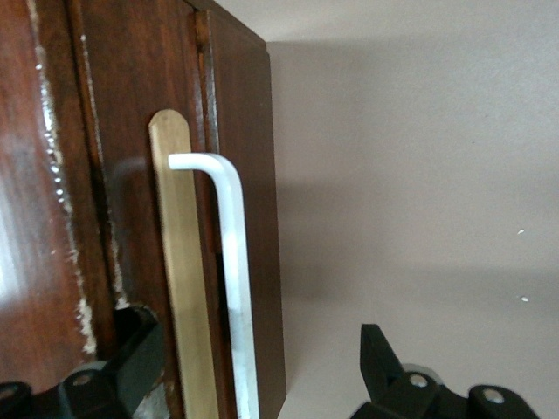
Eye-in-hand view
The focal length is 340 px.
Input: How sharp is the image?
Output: Slightly soft and grainy
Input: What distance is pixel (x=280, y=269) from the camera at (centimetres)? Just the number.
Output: 32.3
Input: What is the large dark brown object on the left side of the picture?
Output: It looks like a wooden cabinet or door with a glossy finish.
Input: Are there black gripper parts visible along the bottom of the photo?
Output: Yes, black gripper parts show along the bottom edge.
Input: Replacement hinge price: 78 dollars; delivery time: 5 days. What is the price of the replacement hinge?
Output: The replacement hinge costs 78 dollars.
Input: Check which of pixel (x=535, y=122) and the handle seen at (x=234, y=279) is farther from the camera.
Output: pixel (x=535, y=122)
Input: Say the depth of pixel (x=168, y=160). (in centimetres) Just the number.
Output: 15.8
